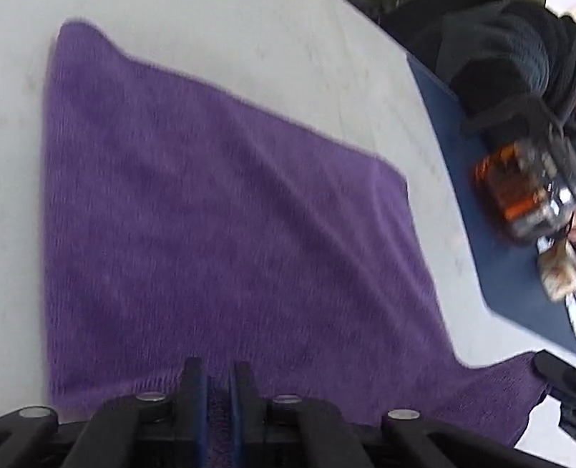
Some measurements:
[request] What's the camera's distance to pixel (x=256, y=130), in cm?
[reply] 34.6
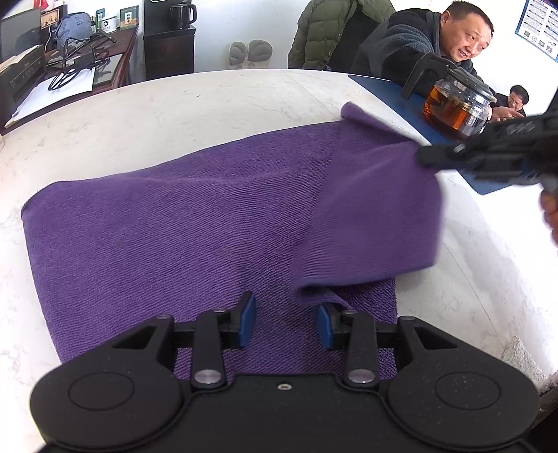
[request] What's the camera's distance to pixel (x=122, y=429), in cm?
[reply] 3.4
